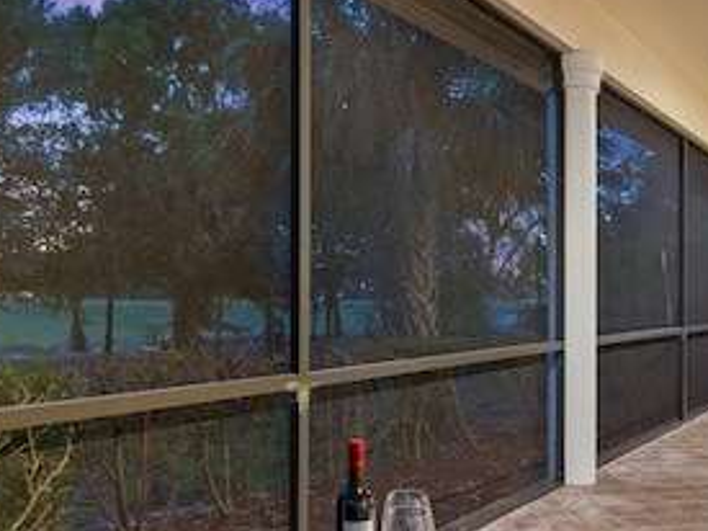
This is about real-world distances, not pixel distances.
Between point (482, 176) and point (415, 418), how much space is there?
4.50ft

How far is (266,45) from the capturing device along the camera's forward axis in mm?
2684

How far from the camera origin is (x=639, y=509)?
12.7 feet

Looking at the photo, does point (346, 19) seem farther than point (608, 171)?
No

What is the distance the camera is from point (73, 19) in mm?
2130

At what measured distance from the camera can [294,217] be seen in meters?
2.69

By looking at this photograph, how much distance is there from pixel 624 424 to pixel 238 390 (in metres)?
3.93

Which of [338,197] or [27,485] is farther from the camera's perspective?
[338,197]

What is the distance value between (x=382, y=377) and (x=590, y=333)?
1.87 metres

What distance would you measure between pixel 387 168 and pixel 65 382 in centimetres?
165

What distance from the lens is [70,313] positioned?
2.09 m

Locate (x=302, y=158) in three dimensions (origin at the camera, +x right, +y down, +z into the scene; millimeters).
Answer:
(-177, -384, 2706)

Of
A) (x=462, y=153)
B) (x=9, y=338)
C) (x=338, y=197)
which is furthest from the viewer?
(x=462, y=153)

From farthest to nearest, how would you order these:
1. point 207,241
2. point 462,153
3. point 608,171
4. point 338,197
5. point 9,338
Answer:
point 608,171, point 462,153, point 338,197, point 207,241, point 9,338

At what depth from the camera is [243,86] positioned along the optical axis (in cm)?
259

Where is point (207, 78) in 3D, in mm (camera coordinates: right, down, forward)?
(-471, -606, 2467)

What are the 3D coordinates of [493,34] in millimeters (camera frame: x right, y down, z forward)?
(784, -1258, 4002)

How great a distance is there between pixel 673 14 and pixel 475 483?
140 inches

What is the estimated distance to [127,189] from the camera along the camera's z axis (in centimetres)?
222

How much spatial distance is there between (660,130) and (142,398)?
543 cm

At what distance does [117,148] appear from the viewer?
86.8 inches

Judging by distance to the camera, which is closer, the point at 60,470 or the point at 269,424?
the point at 60,470

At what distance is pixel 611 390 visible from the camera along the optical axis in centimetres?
512
